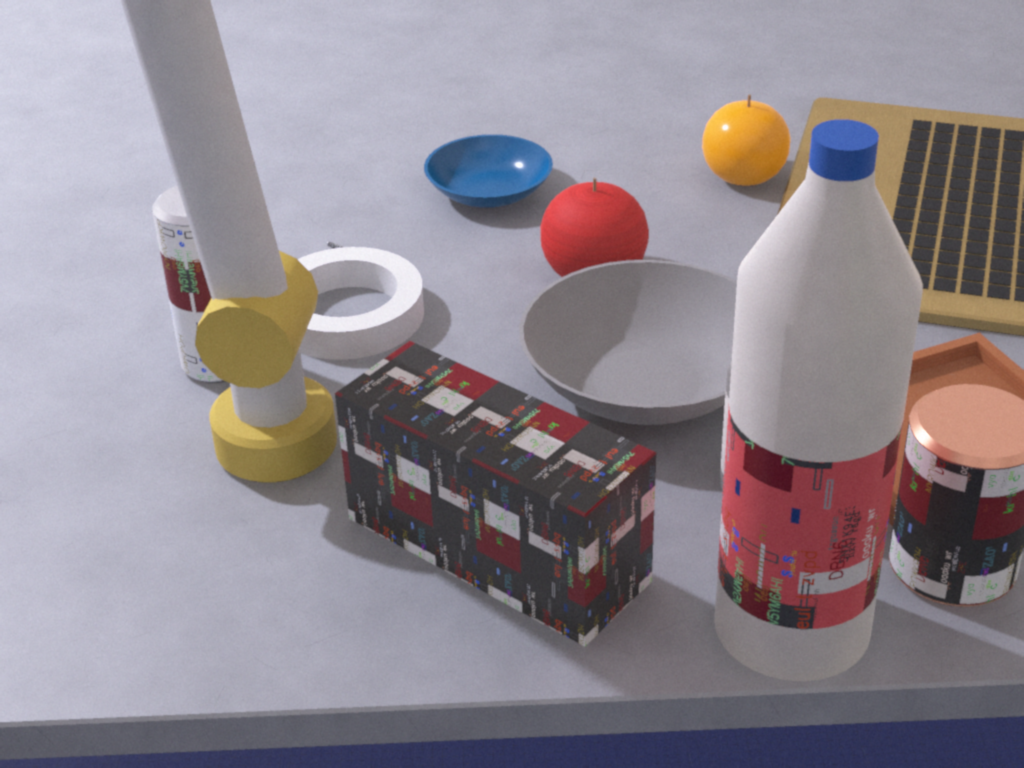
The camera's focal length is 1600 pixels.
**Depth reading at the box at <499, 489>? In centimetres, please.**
88

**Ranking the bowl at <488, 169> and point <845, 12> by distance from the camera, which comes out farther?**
point <845, 12>

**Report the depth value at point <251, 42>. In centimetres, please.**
156

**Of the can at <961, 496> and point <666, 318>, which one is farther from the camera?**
point <666, 318>

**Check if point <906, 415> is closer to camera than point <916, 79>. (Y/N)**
Y

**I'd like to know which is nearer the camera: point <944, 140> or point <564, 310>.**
point <564, 310>

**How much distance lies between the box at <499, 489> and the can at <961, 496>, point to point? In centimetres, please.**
25

